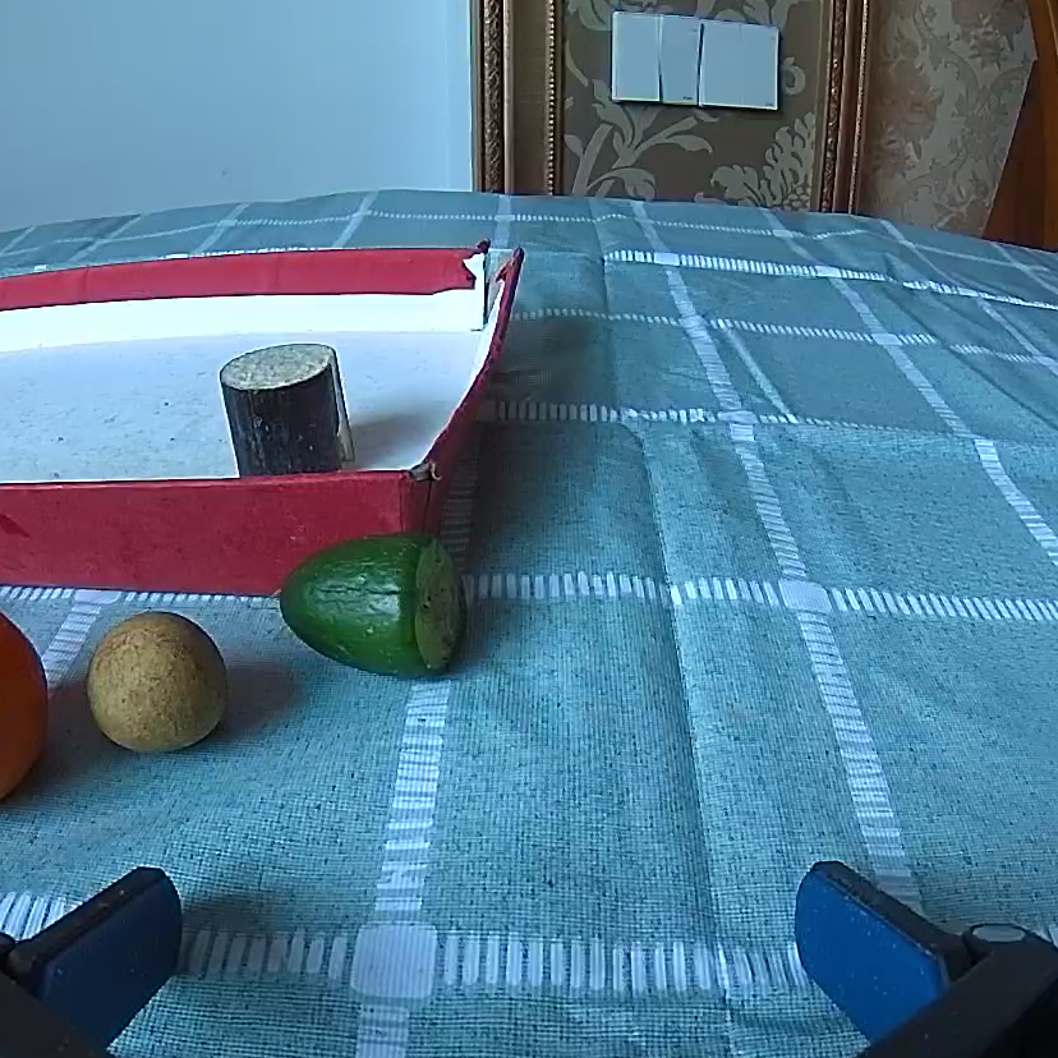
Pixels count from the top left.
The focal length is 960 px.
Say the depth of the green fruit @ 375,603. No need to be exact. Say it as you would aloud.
One hundred ninety-four millimetres.
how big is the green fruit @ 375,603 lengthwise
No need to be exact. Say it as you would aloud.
Forty millimetres.
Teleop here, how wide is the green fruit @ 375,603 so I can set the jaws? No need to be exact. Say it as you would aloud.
Twenty-eight millimetres.
